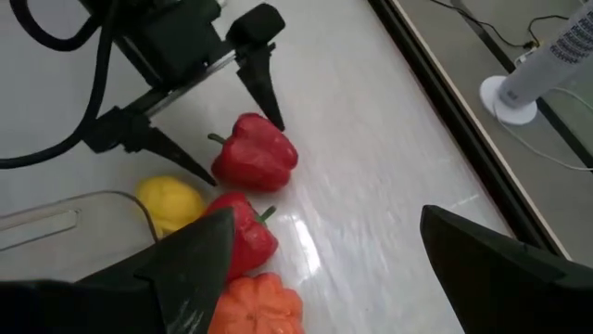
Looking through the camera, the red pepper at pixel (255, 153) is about 28.1 centimetres away.
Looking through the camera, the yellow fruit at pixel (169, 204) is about 26.2 centimetres away.
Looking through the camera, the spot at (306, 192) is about 32.9 centimetres away.
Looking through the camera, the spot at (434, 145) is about 37.2 centimetres away.
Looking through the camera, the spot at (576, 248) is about 130.0 centimetres away.
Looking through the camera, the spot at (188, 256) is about 7.3 centimetres away.
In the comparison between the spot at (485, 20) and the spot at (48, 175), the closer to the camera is the spot at (48, 175).
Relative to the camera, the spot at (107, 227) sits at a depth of 29.2 centimetres.
